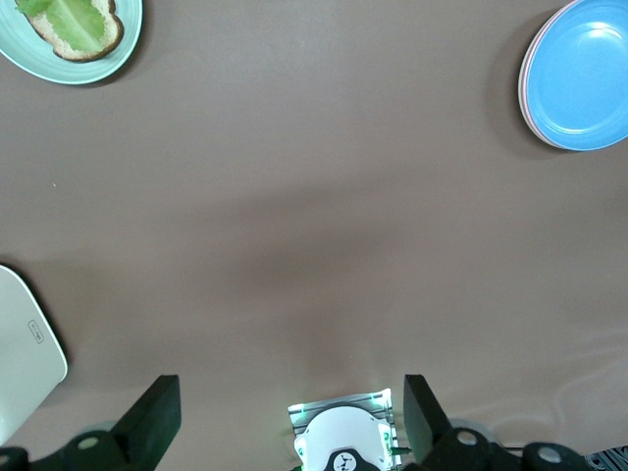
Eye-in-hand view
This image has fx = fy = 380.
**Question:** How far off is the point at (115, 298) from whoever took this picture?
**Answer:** The point at (115, 298) sits about 61.3 cm away.

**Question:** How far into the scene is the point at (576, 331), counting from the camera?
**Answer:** Roughly 69.4 cm.

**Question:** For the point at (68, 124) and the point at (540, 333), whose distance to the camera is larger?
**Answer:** The point at (540, 333), it's more distant.

